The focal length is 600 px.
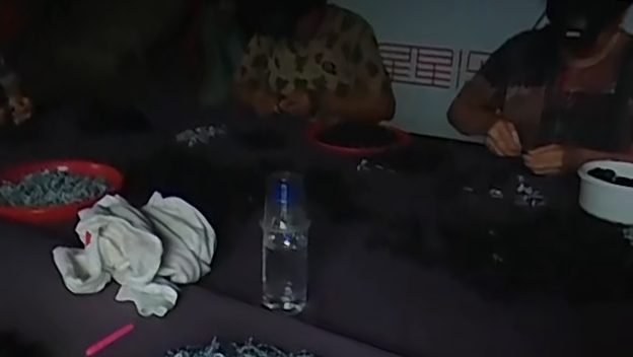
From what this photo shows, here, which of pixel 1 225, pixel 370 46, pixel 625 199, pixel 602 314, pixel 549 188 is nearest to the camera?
pixel 602 314

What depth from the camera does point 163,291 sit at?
76.8 centimetres

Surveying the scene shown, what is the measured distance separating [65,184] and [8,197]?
0.108 metres

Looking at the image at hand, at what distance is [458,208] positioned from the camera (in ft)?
3.777

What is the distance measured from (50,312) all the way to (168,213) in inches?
8.55

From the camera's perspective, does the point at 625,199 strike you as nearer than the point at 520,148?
Yes

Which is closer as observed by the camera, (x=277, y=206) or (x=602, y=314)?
(x=277, y=206)

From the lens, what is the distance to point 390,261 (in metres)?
0.948

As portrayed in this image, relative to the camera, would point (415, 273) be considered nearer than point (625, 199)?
Yes

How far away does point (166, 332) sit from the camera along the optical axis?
28.32 inches

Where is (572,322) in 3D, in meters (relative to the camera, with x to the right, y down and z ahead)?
(0.356, 0.199, 0.839)

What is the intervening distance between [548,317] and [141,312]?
1.815 ft

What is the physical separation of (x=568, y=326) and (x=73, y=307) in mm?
657

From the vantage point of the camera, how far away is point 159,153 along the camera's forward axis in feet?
4.700

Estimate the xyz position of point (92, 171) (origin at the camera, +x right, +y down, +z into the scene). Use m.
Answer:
(-0.455, -0.013, 1.229)

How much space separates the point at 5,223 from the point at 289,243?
49.0 cm

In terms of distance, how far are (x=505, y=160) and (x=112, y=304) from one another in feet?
3.040

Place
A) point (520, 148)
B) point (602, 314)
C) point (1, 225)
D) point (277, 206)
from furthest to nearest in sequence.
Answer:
point (520, 148) → point (1, 225) → point (602, 314) → point (277, 206)

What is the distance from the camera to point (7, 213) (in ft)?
3.317

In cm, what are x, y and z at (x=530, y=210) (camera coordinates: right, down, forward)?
(41.1, 6.1, 116.2)

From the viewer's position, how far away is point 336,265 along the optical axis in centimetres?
92.7

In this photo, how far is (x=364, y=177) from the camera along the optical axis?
1.325m

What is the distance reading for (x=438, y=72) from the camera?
2676 mm
